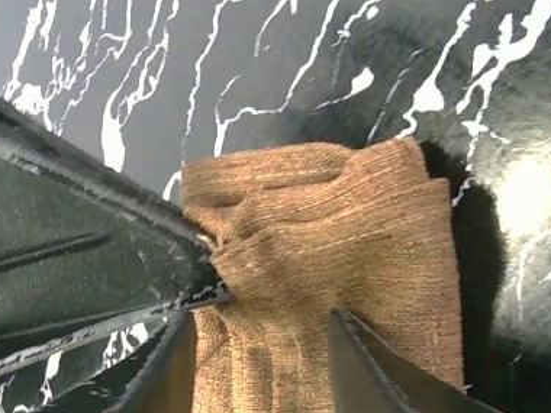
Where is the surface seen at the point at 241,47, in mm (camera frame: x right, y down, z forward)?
(-11, -52, 191)

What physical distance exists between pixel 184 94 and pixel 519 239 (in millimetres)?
128

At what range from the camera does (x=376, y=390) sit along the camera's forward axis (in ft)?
0.330

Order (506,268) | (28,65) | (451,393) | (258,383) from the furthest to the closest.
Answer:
(28,65) → (258,383) → (506,268) → (451,393)

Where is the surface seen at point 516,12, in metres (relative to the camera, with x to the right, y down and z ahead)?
(0.055, -0.044, 0.133)

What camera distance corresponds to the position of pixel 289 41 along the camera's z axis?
6.98 inches

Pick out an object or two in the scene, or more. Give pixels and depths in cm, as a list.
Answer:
- napkin (331, 257): 13.8 cm

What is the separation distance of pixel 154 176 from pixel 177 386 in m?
0.111

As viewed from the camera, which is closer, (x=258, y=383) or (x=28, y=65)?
(x=258, y=383)

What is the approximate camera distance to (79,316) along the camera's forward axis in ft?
0.444

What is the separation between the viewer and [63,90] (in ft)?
0.877

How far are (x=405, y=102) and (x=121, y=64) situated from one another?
0.134 meters

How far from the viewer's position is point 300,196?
0.144 metres

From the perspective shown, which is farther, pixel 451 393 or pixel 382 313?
pixel 382 313

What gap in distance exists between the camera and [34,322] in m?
0.137

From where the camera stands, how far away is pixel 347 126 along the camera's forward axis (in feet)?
0.530

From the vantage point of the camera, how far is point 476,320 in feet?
0.441
